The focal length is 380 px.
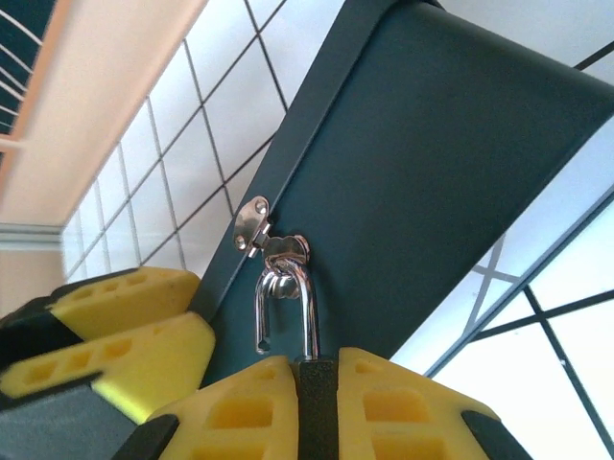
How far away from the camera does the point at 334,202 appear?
0.363 ft

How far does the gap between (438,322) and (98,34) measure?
472 mm

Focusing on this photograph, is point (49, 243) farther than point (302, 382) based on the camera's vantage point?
Yes

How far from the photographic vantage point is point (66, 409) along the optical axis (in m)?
0.11

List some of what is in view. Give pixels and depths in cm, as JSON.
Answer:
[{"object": "hasp", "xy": [252, 222], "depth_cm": 12.7}, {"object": "padlock", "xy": [318, 407], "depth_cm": 6.9}]

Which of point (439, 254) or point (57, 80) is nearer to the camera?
point (439, 254)

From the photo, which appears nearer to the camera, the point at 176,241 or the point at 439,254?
the point at 439,254

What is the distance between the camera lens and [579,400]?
172mm

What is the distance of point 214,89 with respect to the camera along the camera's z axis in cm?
38.8

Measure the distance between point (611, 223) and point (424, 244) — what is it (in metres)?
0.13

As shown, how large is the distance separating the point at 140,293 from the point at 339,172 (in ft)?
0.34

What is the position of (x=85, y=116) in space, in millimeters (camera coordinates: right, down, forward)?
(-309, -165, 526)

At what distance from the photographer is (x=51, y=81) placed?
472 mm

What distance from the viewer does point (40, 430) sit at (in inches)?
4.18

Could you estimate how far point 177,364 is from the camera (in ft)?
0.41

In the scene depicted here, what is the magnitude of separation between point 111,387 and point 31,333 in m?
0.07

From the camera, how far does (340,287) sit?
110 mm

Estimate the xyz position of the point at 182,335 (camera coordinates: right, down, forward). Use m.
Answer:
(-0.043, 0.035, 0.130)
